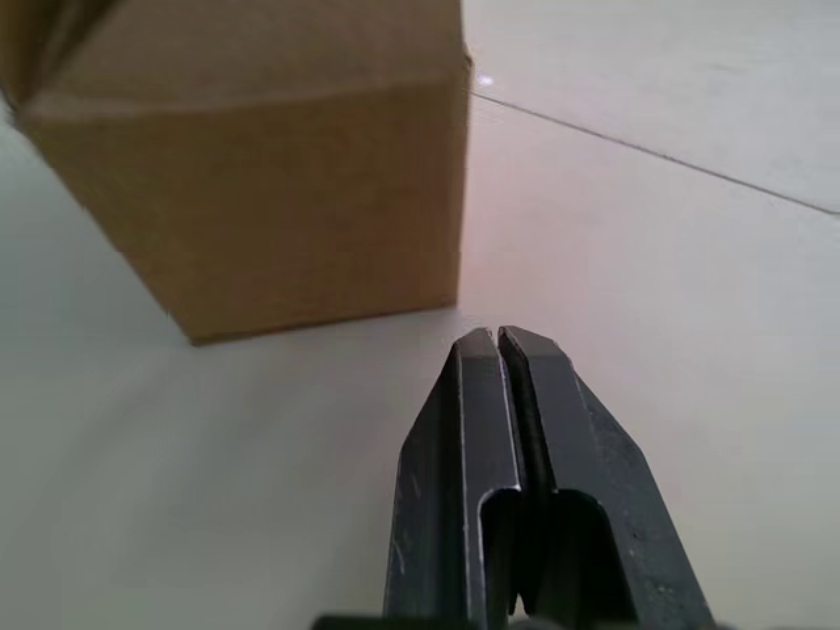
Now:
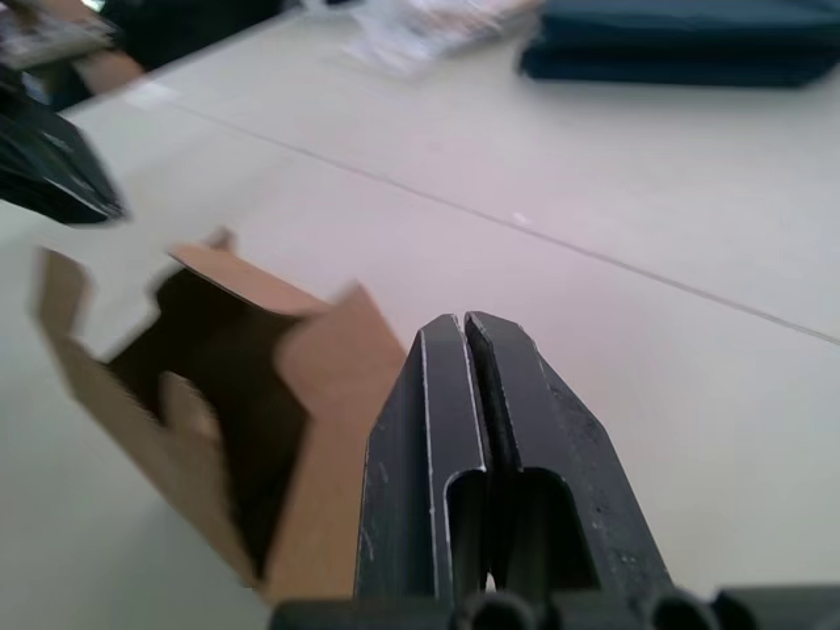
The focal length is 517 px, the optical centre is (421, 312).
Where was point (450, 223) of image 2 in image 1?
hidden
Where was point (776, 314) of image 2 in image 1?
out of view
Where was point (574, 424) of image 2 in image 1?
on the gripper
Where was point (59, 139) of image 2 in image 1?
out of view
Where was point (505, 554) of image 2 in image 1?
on the gripper
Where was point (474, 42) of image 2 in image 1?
out of view
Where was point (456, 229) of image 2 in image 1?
hidden
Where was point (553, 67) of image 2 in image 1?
out of view
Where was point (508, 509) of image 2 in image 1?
on the gripper
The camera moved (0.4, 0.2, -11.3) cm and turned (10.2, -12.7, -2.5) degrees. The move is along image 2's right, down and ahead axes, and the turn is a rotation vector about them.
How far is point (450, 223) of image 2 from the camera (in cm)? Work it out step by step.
Match in image 1: hidden, so can't triangulate
Depth by eye ≈ 31.5 cm
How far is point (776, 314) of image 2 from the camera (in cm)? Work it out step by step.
Match in image 1: out of view, so can't triangulate
Depth by eye ≈ 22.6 cm
